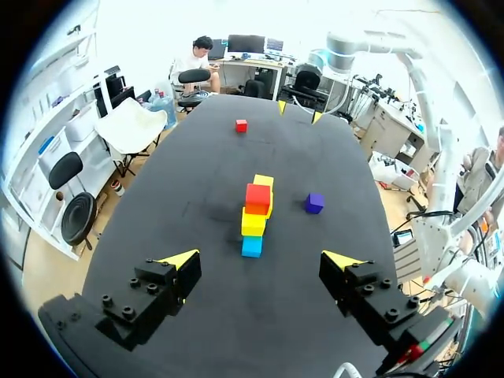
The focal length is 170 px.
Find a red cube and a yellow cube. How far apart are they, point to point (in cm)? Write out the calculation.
Red cube: pixel (257, 196), depth ≈ 20.9 cm
Yellow cube: pixel (253, 224), depth ≈ 21.6 cm
Offset across the image ≈ 3.7 cm
Depth offset = 21.6 - 20.9 = 0.7 cm
Distance = sqrt(offset across the image^2 + depth offset^2) = sqrt(3.7^2 + 0.7^2) = 3.8 cm
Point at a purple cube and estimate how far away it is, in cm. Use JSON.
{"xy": [313, 205], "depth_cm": 32.4}
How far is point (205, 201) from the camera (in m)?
0.331
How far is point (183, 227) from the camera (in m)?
0.289
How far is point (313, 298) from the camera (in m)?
0.235
